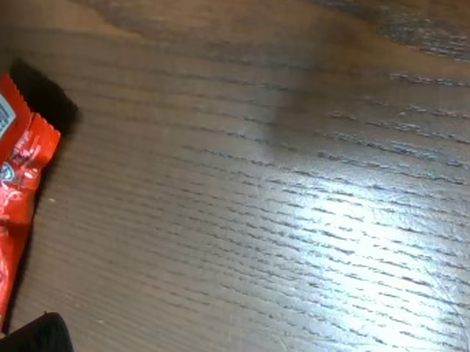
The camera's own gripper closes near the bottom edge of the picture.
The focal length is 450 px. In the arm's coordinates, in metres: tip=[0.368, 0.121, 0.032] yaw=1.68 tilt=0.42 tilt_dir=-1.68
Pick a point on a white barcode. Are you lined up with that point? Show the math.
White barcode: at (3, 115)
Where the gripper would land: (342, 253)
Offset right in the image ≈ -0.127 m
Offset up in the image ≈ 0.032 m
Image right, in the arm's axes = (cos(yaw), sin(yaw)) = (cos(1.68), sin(1.68)) = (-0.109, 0.994)
Image up, in the arm's axes = (-sin(yaw), cos(yaw)) = (-0.994, -0.109)
Move = offset right × image right + offset up × image up = -0.127 × (-0.109, 0.994) + 0.032 × (-0.994, -0.109) = (-0.018, -0.130) m
Target = tip + move = (0.368, 0.121) + (-0.018, -0.130) = (0.350, -0.009) m
Distance to move = √((-0.018)² + (-0.130)²) = 0.131 m
Lined up (within 0.02 m)? 0.131 ≥ 0.02, so no
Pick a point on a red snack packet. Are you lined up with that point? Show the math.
Red snack packet: at (21, 140)
Where the gripper would land: (342, 253)
Offset right in the image ≈ -0.116 m
Offset up in the image ≈ 0.025 m
Image right, in the arm's axes = (cos(yaw), sin(yaw)) = (cos(1.68), sin(1.68)) = (-0.109, 0.994)
Image up, in the arm's axes = (-sin(yaw), cos(yaw)) = (-0.994, -0.109)
Move = offset right × image right + offset up × image up = -0.116 × (-0.109, 0.994) + 0.025 × (-0.994, -0.109) = (-0.012, -0.118) m
Target = tip + move = (0.368, 0.121) + (-0.012, -0.118) = (0.356, 0.003) m
Distance to move = √((-0.012)² + (-0.118)²) = 0.119 m
Lined up (within 0.02 m)? 0.119 ≥ 0.02, so no
